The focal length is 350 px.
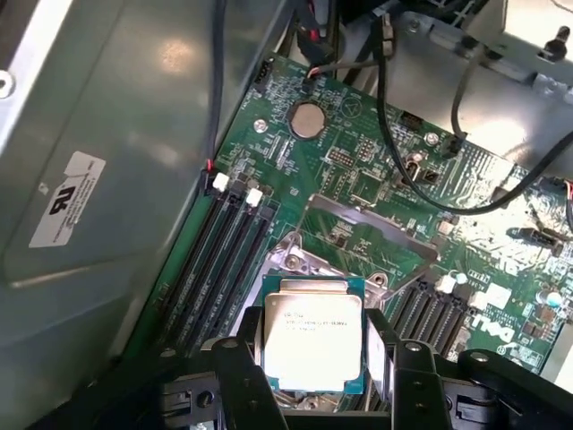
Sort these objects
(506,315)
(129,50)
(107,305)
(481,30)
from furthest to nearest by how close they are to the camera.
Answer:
(506,315) → (107,305) → (481,30) → (129,50)

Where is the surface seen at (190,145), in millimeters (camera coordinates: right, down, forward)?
(-47, -36, 174)

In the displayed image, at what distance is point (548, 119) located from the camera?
21.8 centimetres

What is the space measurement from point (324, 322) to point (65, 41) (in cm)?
11.9

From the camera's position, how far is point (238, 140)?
21.2 cm

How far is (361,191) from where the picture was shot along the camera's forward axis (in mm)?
209

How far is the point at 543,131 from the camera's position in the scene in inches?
8.58

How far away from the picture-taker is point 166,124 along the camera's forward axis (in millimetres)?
140

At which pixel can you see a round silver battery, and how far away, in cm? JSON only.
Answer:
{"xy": [307, 118], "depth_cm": 20.5}

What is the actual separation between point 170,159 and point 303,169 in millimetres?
81

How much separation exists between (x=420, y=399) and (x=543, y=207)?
7.18 inches

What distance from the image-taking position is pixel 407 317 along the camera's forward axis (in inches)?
8.03

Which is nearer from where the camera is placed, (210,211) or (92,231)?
(92,231)

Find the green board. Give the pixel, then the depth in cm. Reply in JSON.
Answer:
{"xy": [359, 151], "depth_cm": 20.9}

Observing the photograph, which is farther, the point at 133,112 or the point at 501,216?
the point at 501,216

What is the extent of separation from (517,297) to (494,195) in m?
0.06

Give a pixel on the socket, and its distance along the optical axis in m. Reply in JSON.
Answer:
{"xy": [300, 267], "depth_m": 0.205}

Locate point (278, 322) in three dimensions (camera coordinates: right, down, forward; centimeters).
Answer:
(-0.3, 4.1, 14.0)

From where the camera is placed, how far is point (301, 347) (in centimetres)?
13.8

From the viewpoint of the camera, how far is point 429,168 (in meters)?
0.21

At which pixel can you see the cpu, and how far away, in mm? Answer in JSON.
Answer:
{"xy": [311, 344], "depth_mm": 138}
